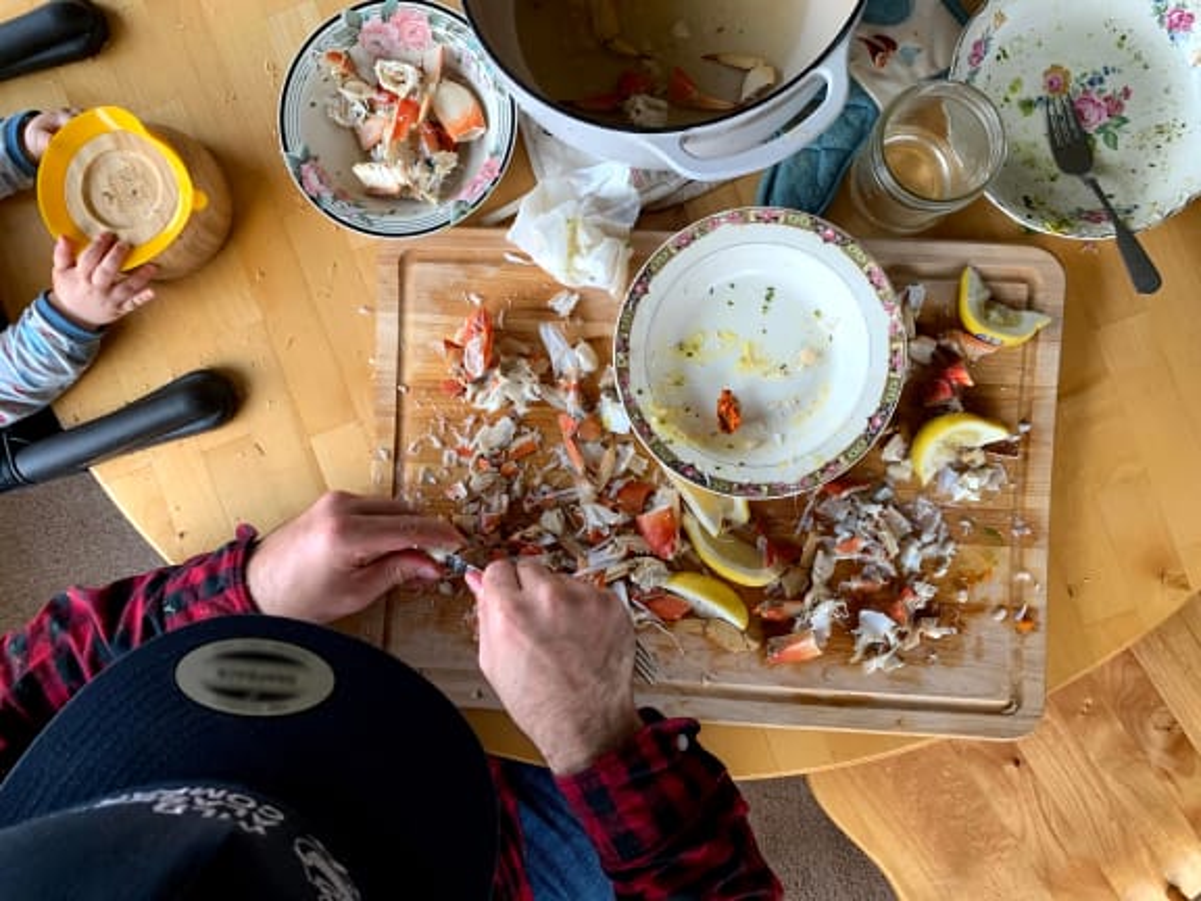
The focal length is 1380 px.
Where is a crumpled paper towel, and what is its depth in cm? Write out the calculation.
Location: (580, 226)
Endpoints: (553, 276), (616, 163)
Size in the image = sqrt((616 - 553)^2 + (276 - 163)^2) = 129 px
Real size ≈ 9.3 cm
Distance = focal length * real size / size in the image = 1380 * 9.3 / 129 = 99.5 cm
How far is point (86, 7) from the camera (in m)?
1.012
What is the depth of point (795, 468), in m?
0.991
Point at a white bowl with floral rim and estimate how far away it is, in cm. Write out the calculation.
Location: (760, 351)
Endpoints: (624, 405), (895, 299)
Size in the image = sqrt((895 - 624)^2 + (405 - 299)^2) = 291 px
Real size ≈ 21.1 cm
Distance = focal length * real size / size in the image = 1380 * 21.1 / 291 = 100.1 cm
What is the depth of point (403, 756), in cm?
84.7
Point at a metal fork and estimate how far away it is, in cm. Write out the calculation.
Location: (1083, 169)
Endpoints: (1047, 99), (1154, 293)
Size in the image = sqrt((1154 - 1047)^2 + (293 - 99)^2) = 222 px
Real size ≈ 15.9 cm
Distance = focal length * real size / size in the image = 1380 * 15.9 / 222 = 98.8 cm
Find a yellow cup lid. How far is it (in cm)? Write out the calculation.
Location: (115, 184)
Endpoints: (48, 147), (186, 224)
Size in the image = sqrt((186 - 48)^2 + (224 - 147)^2) = 158 px
Real size ≈ 11.1 cm
Distance = focal length * real size / size in the image = 1380 * 11.1 / 158 = 96.9 cm
